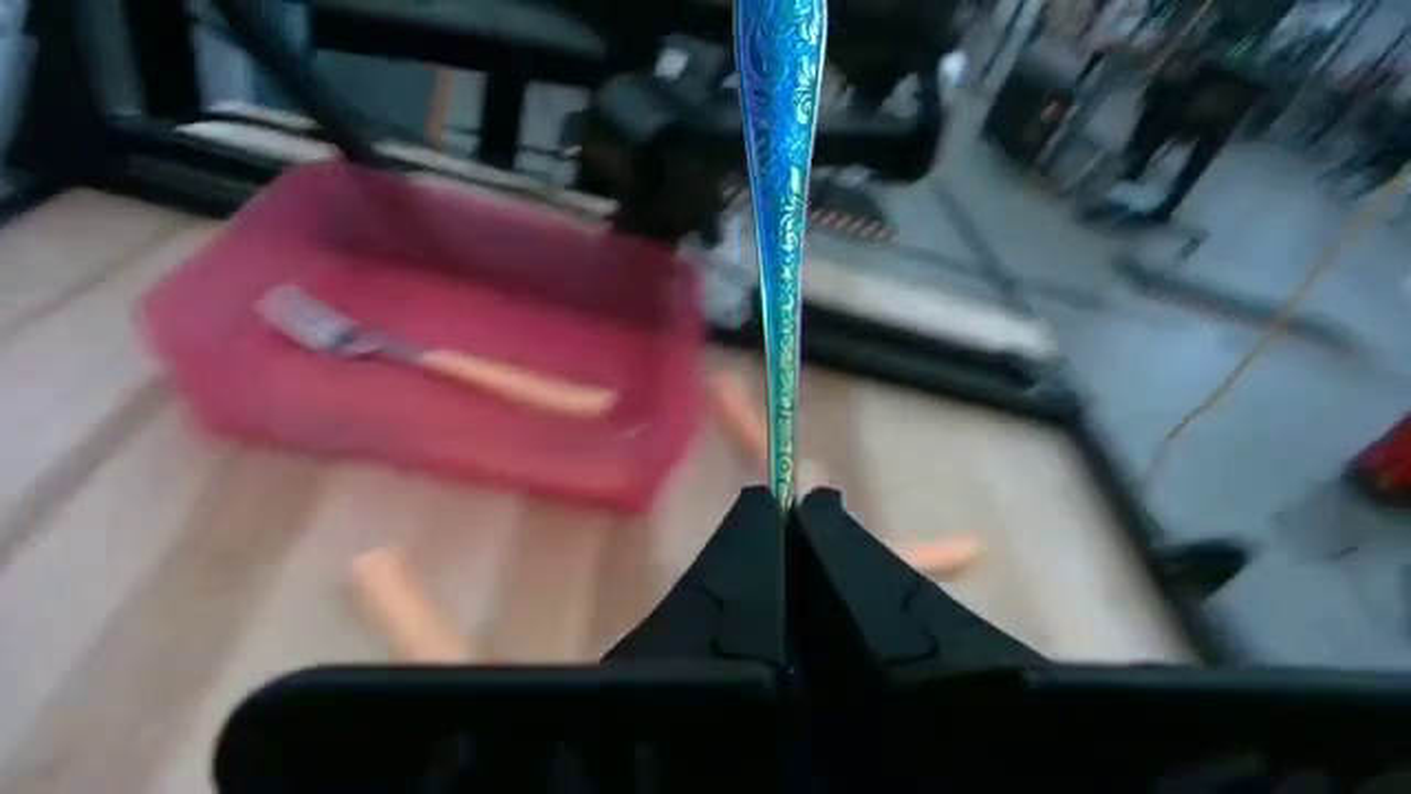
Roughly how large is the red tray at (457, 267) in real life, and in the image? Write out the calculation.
Physical size ≈ 25.8 cm
Edge pixels: (167, 278), (698, 377)
Apparent size = √((698 − 167)² + (377 − 278)²) = 540 px
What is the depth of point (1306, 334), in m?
3.485
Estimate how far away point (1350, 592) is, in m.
1.973
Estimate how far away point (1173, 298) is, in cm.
328.7
